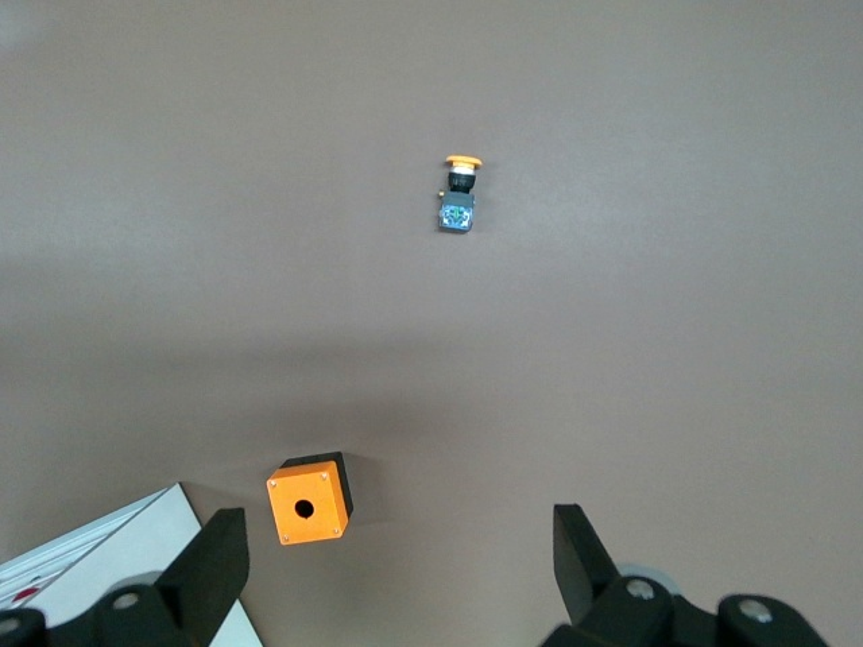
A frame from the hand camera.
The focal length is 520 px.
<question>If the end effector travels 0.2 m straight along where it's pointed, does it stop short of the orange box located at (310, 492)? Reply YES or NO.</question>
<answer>YES</answer>
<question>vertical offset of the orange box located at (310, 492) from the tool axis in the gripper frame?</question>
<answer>The gripper should go 17.1 cm down.</answer>
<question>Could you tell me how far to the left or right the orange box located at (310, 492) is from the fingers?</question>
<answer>I'd say 12.2 cm left.</answer>
